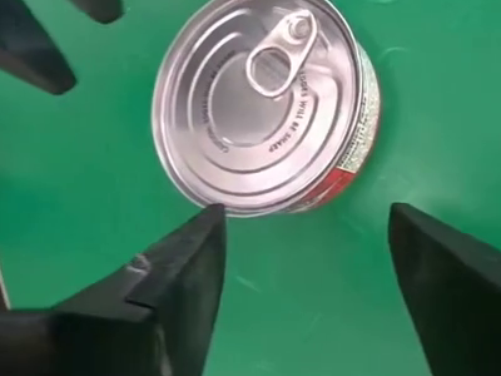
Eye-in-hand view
1. how far left or right do the fingers have to go to be in line with the tin located at (268, 95)
14 millimetres left.
2. State the up/down offset of the tin located at (268, 95) from the gripper's pointing line in the gripper's frame.
25 millimetres up.
3. The tin located at (268, 95): how far in front of the fingers, along the direction the hand points?
Approx. 41 millimetres.
